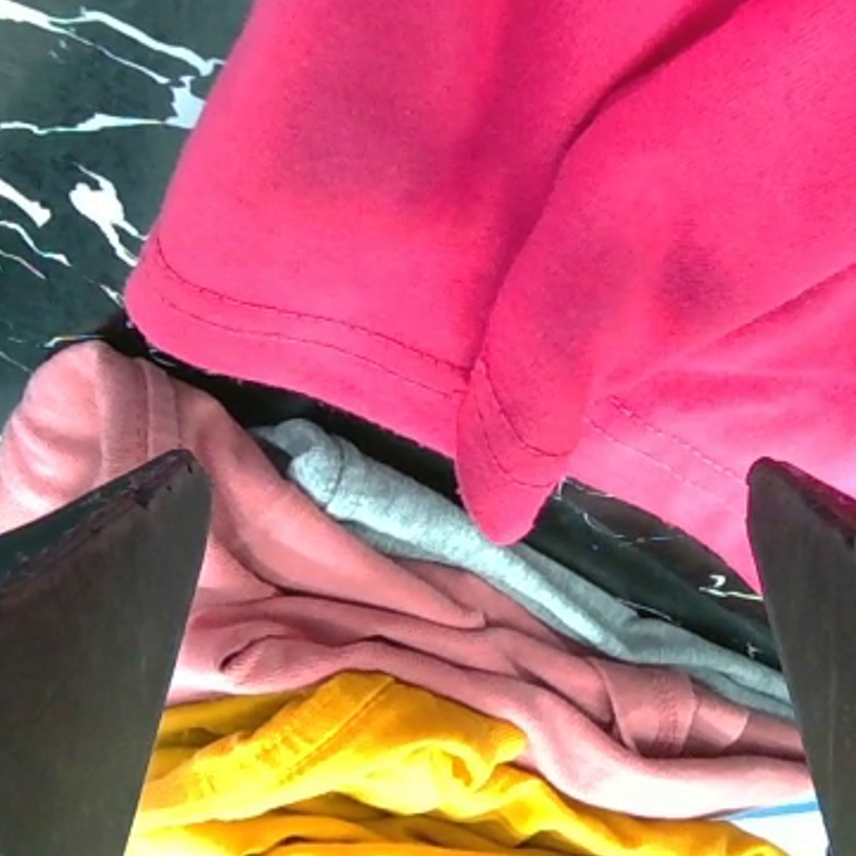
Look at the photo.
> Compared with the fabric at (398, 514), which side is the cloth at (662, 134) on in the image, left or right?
right
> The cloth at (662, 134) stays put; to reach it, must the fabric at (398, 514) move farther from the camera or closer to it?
closer
